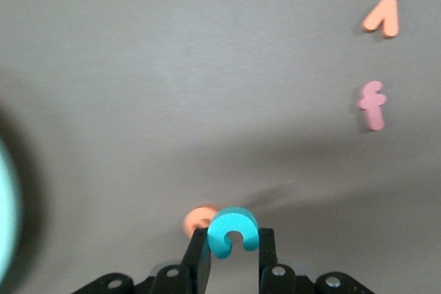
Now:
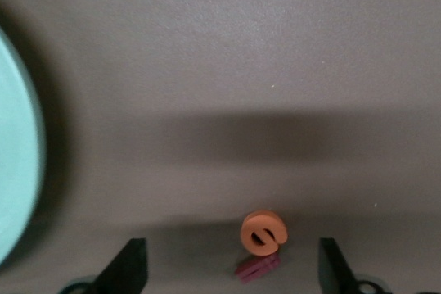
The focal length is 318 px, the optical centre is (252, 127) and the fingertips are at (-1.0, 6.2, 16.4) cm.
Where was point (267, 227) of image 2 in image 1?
[206, 218]
